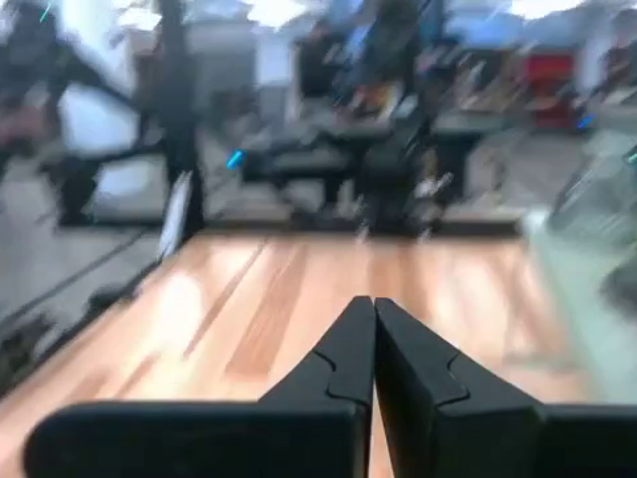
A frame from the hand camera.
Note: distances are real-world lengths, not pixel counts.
Prompt: Compute the norm of the vector from point (x=264, y=324) to point (x=369, y=76). Tell me briefly.
Response: Looks like 36.9 cm.

Prompt: Please tell me the depth of point (x=304, y=344) as seen from the camera. Answer in a sentence.
Response: It's about 46.5 cm away.

Prompt: depth of point (x=369, y=76)
Answer in a sentence.
Response: Point (x=369, y=76) sits about 60.6 cm away.

Prompt: Of point (x=282, y=258) and point (x=264, y=324), which is a longer way from the camera? Answer in a sentence.
Response: That's point (x=282, y=258).

Prompt: From where this photo was taken, how far away is point (x=587, y=318)? Answer in a sentence.
Response: That's 20.5 cm.

Prompt: Which object has the greater depth, point (x=194, y=438) or point (x=390, y=165)? Tell me briefly.
Response: Farther: point (x=390, y=165)

